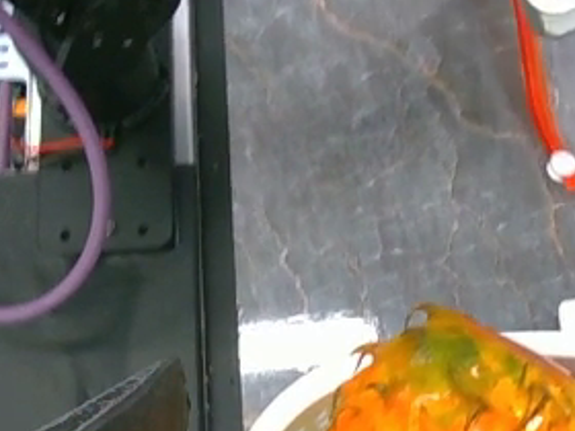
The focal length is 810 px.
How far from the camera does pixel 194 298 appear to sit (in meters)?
0.44

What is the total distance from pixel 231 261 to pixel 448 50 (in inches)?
7.29

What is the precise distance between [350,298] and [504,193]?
0.358 ft

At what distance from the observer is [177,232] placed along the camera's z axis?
1.485 ft

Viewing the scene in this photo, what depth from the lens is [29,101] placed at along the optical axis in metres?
0.49

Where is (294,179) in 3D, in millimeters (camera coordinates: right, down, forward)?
(5, -20, 464)

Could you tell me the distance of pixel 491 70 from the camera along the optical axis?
1.587 feet

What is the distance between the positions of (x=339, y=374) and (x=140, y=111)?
203 millimetres

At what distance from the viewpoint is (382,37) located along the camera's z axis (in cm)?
49.5

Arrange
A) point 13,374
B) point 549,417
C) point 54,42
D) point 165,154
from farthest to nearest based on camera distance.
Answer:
point 165,154 → point 13,374 → point 54,42 → point 549,417

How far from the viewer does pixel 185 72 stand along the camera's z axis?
19.38 inches

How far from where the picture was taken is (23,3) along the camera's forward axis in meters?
0.35

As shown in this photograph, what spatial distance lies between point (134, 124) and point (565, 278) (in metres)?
0.25

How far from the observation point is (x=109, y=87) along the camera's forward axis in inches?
16.52

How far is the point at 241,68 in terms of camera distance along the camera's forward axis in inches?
19.37

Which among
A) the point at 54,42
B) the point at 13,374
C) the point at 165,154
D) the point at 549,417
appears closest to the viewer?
the point at 549,417

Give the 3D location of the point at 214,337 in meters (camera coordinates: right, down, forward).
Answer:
(-0.037, 0.065, 0.435)

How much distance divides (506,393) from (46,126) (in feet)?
1.06

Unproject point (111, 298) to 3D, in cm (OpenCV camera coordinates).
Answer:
(-9.0, 4.4, 44.1)

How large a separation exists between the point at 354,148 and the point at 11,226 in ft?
0.62

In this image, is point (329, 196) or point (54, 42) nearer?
point (54, 42)

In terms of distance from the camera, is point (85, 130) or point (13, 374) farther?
point (13, 374)

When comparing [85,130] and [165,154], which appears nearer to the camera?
[85,130]
